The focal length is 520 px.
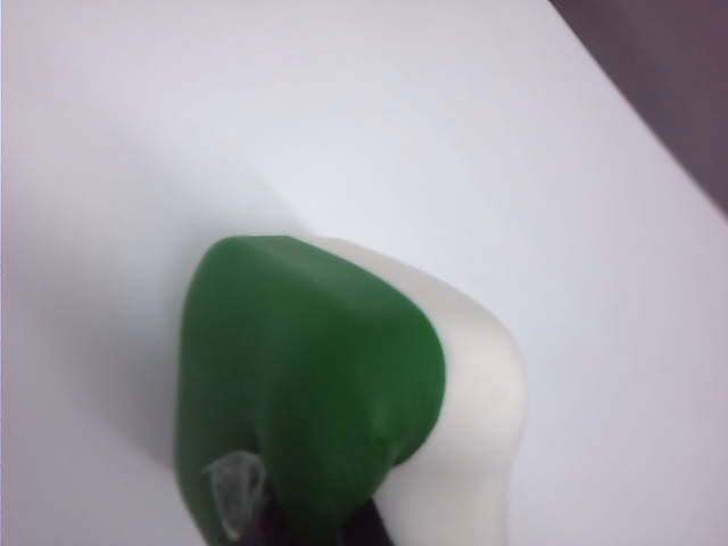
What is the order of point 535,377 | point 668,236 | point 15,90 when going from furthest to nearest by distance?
1. point 668,236
2. point 535,377
3. point 15,90

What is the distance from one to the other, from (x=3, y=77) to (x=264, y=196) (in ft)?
0.271

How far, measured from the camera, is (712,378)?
28.3 centimetres

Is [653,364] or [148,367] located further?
[653,364]

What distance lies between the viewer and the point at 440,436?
199mm

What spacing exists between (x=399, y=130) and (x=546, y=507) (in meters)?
0.179

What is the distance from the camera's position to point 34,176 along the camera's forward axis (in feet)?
0.509

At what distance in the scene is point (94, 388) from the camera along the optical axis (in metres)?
0.163

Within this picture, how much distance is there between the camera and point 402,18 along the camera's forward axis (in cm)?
20.6

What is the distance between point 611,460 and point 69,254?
248mm

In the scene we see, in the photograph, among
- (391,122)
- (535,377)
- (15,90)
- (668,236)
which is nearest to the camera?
(15,90)

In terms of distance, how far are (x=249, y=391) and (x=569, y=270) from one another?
0.568 feet

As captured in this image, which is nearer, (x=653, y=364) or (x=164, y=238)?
(x=164, y=238)

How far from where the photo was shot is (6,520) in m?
0.154

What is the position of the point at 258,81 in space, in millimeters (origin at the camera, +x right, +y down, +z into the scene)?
(-39, -67, 182)

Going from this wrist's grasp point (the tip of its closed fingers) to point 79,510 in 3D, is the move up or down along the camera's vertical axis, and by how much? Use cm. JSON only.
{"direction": "down", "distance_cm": 3.7}

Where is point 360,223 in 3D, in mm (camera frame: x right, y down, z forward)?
(-4, -19, 200)

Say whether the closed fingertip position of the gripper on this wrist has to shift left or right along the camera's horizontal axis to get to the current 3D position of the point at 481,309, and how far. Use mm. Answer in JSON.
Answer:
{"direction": "right", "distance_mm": 55}

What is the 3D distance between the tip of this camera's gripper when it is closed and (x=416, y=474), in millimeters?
109

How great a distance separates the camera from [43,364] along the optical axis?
6.20 inches

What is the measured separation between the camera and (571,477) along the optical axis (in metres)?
0.241

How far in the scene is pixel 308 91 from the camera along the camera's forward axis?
7.49 inches

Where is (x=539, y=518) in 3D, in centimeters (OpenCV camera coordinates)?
(7.6, 11.1, 23.4)

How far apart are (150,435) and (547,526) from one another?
17.7 centimetres

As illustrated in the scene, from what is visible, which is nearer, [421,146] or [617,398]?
[421,146]

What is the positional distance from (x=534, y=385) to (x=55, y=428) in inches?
7.32

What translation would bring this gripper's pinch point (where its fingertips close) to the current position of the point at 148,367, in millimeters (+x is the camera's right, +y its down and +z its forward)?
(-63, -6, 73)
